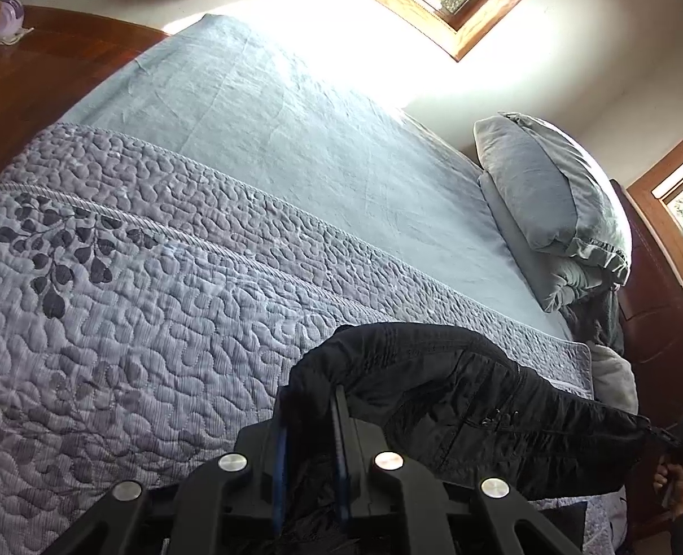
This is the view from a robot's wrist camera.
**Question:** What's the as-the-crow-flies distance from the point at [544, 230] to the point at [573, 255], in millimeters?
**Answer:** 142 mm

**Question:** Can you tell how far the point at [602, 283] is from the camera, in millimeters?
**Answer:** 1097 mm

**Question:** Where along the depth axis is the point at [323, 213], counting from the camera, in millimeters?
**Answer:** 579 mm

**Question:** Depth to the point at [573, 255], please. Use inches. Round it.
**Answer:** 38 in

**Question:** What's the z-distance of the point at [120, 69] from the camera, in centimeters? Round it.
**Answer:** 49 cm

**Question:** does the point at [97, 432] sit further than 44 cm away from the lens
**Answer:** no

